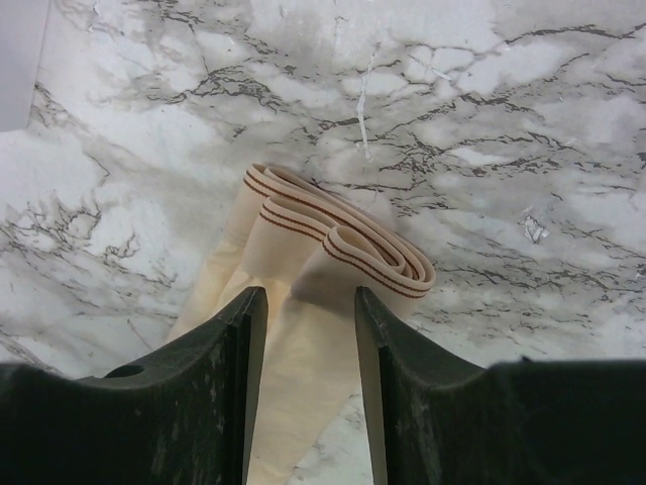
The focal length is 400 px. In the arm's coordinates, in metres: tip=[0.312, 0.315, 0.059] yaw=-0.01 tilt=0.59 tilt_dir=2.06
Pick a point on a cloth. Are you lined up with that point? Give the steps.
Cloth: at (297, 241)
Spot straight below the gripper: (323, 279)
Gap right in the image ≈ -0.012 m
Gap up in the image ≈ 0.014 m
Image right, in the arm's axes = (cos(yaw), sin(yaw)) = (cos(-0.01), sin(-0.01)) = (1.000, -0.010)
Image up, in the arm's axes = (-sin(yaw), cos(yaw)) = (0.010, 1.000)
Move = gap right × image right + gap up × image up = -0.012 × (1.000, -0.010) + 0.014 × (0.010, 1.000) = (-0.012, 0.014) m
Target = tip + move = (0.312, 0.315) + (-0.012, 0.014) = (0.300, 0.329) m
Distance to move = √((-0.012)² + 0.014²) = 0.018 m
Lined up (within 0.02 m)? 0.018 < 0.02, so yes
